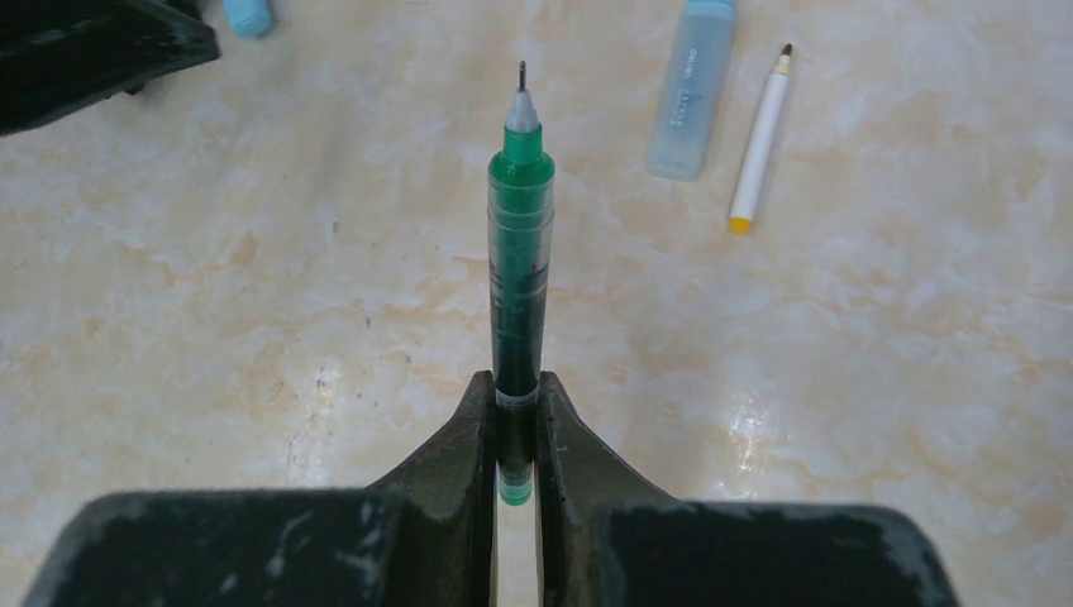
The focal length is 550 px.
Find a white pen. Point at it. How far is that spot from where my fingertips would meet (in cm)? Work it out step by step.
Where the fingertips would meet: pixel (522, 383), depth ≈ 14.9 cm
White pen: pixel (750, 180), depth ≈ 23.8 cm
Forward = object depth - fingertip depth = 23.8 - 14.9 = 8.9 cm
Right of the fingertips ≈ 9.7 cm
Down from the fingertips ≈ -7.6 cm
Total distance = sqrt(forward^2 + right^2 + down^2) = sqrt(8.9^2 + 9.7^2 + (-7.6)^2) = 15.2 cm
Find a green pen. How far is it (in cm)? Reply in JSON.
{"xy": [519, 167], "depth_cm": 7.6}
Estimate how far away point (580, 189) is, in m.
0.263
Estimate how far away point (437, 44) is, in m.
0.289
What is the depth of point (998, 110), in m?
0.225
